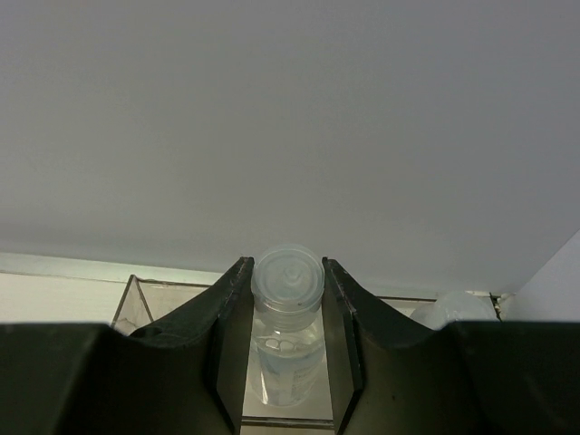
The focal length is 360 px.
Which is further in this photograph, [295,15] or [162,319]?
[295,15]

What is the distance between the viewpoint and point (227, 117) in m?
0.219

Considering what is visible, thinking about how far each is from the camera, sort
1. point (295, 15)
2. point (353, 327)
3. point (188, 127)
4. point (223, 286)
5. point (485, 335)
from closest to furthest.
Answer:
point (485, 335) → point (353, 327) → point (223, 286) → point (295, 15) → point (188, 127)

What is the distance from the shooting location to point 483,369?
0.106 ft

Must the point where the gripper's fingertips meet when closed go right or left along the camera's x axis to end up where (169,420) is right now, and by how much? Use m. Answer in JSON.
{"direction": "left", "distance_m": 0.020}

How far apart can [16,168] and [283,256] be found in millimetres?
236

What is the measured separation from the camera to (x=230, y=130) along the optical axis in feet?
0.740

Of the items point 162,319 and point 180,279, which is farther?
point 180,279

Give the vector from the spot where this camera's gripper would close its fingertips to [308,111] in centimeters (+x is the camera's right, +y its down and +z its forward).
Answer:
(1.3, -8.3, 6.4)

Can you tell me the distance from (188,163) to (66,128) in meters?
0.080

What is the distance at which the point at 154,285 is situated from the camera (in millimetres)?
236

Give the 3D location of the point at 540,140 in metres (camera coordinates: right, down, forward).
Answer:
(0.158, -0.047, 0.219)

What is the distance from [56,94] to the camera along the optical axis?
0.696ft

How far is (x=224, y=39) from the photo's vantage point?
185 millimetres

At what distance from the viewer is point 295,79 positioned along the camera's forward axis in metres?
0.199

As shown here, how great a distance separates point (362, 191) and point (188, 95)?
13.4 cm

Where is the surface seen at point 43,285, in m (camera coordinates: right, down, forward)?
(-0.200, 0.057, 0.290)

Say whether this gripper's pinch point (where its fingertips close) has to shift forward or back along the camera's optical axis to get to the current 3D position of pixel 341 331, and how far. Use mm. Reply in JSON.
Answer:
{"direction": "back", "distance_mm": 54}

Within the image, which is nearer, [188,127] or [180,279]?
[188,127]

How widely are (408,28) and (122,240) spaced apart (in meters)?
0.271

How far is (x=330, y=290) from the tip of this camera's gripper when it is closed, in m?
0.035

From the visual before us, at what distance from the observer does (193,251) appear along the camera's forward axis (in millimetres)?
315

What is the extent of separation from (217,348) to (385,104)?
0.571ft

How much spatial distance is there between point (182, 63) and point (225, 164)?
7.1 centimetres

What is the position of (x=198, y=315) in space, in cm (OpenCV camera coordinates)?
(-2.1, 2.4, 8.6)

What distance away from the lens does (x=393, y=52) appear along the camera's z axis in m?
0.186

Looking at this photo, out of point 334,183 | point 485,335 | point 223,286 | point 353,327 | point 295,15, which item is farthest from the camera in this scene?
point 334,183
